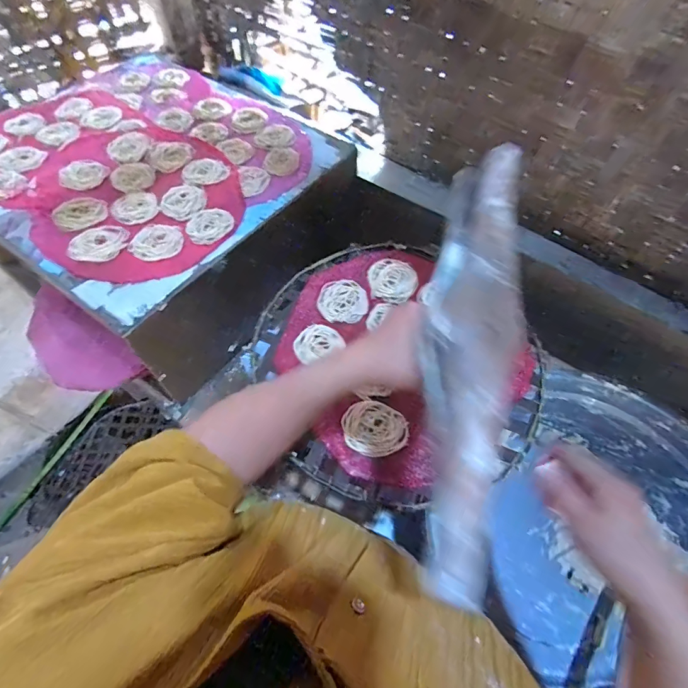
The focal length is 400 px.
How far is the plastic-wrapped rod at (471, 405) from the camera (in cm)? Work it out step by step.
Edges: (482, 157), (480, 612)
Actual span ≈ 31.8 cm
Span in pixels = √((482 − 480)² + (612 − 157)²) = 455 px
Depth = focal length × actual span / span in pixels = 400 × 31.8 / 455 = 28.0 cm
